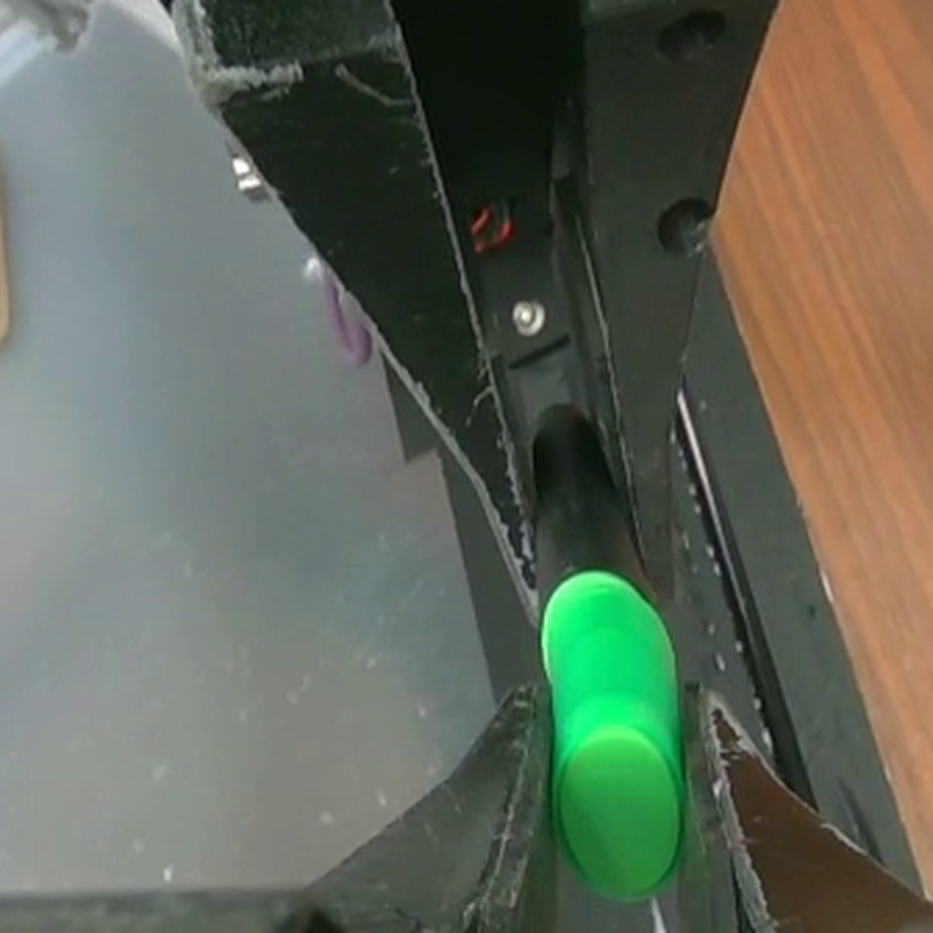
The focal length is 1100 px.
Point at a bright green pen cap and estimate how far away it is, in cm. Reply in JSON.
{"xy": [603, 642], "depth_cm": 13.5}
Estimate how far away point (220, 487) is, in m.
0.55
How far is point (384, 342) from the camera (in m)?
0.15
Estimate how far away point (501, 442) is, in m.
0.17
